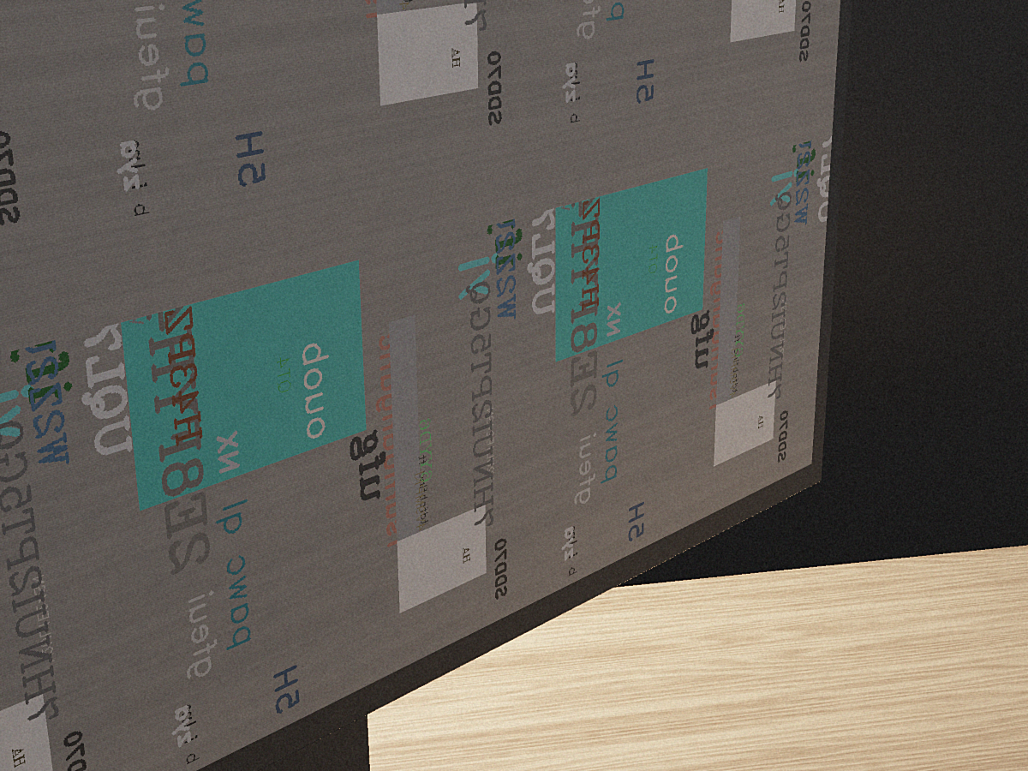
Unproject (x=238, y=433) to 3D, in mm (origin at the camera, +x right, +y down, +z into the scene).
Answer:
(-79, 14, 452)

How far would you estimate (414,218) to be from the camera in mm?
481

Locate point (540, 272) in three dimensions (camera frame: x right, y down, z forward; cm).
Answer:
(0.9, -3.8, 52.8)

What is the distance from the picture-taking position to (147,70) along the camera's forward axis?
1.320 feet

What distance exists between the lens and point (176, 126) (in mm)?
412

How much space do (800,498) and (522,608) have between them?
0.630 m

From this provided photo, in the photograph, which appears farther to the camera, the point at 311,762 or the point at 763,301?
the point at 763,301

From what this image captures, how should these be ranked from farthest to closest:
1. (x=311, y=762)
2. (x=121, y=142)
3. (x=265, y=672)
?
(x=311, y=762)
(x=265, y=672)
(x=121, y=142)

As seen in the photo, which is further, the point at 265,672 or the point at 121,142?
the point at 265,672

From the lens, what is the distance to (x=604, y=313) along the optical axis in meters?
0.557

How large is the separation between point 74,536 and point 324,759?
0.144 meters

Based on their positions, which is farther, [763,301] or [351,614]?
[763,301]

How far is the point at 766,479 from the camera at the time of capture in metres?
0.659

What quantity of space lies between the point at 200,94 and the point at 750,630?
1.694 ft

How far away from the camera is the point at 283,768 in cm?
51.1

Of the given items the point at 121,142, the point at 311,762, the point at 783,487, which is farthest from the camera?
the point at 783,487

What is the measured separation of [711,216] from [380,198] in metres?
0.164

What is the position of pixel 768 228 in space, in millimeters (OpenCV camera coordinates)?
(99, -61, 617)

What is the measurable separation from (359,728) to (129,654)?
4.44 inches

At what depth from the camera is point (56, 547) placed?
417mm

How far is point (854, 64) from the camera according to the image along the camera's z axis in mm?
1054

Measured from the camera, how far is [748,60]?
0.581m

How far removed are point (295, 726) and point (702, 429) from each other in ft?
0.676
